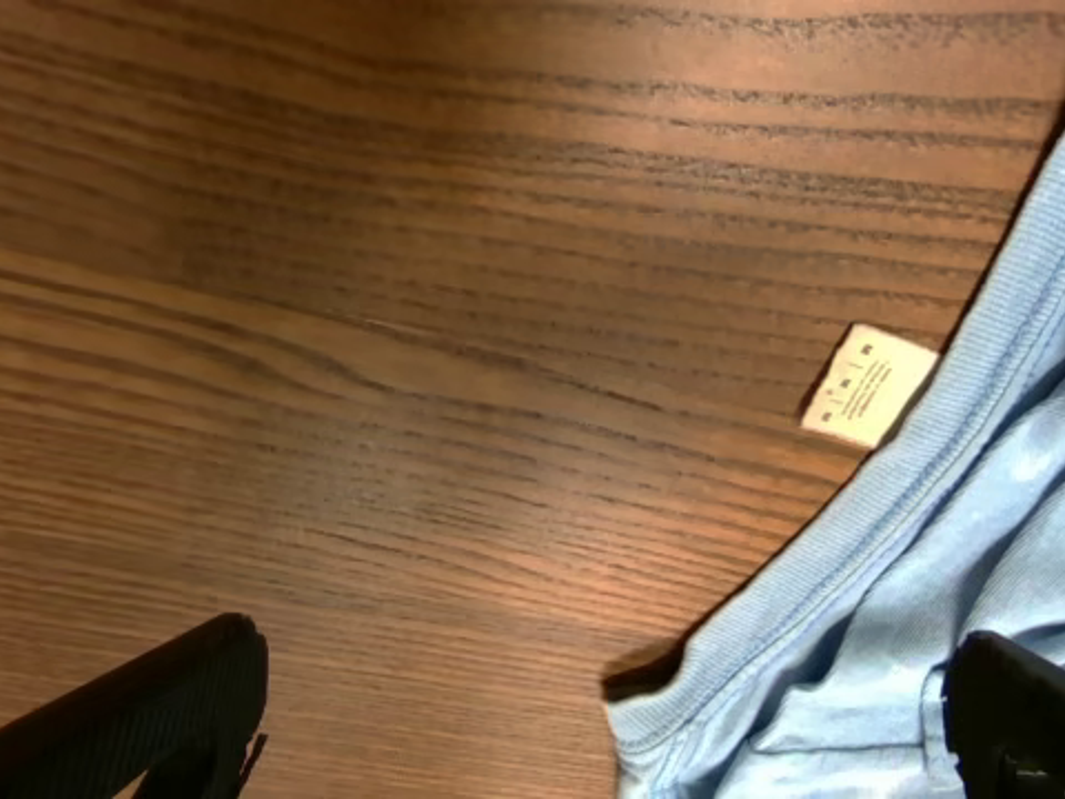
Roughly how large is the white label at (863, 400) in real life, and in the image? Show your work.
Real size: about 2.6 cm
Edges: (845, 437), (896, 336)
Size in pixels = sqrt((896 - 845)^2 + (437 - 336)^2) = 113 px
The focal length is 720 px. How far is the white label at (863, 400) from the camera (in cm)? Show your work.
Distance = focal length * real size / size in pixels = 720 * 2.6 / 113 = 16.6 cm
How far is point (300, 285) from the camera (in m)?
0.145
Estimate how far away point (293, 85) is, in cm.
12.8
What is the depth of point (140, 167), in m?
0.133
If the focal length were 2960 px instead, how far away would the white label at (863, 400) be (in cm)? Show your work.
Distance = focal length * real size / size in pixels = 2960 * 2.6 / 113 = 68.1 cm
